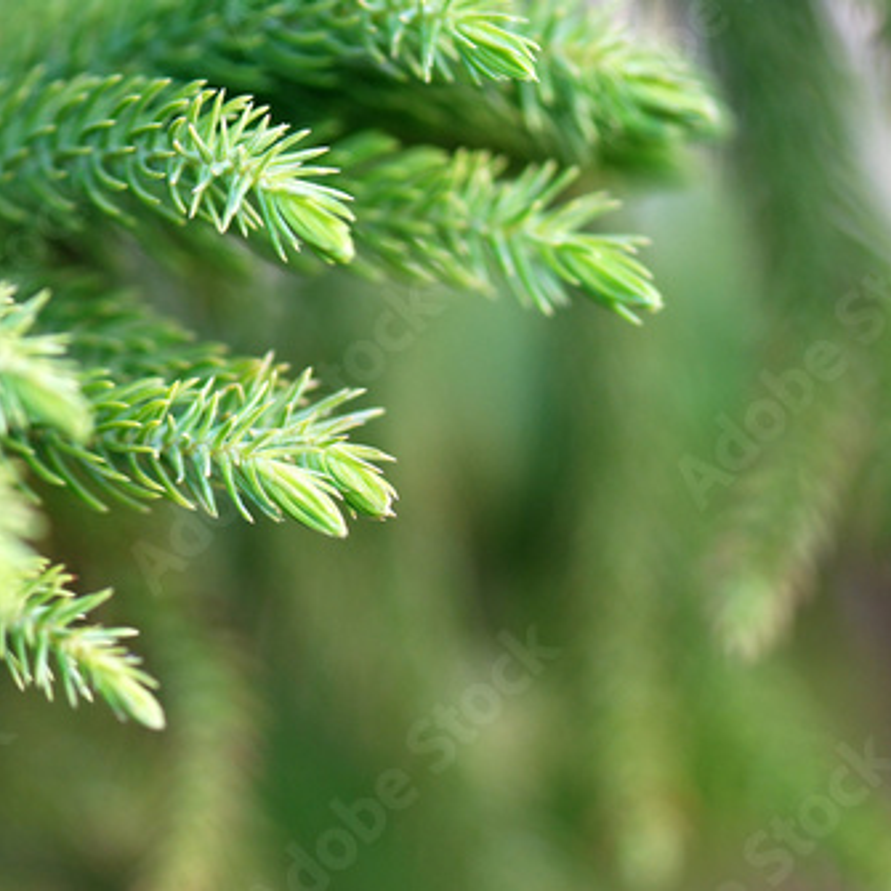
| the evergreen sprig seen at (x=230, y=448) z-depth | 26 centimeters. |
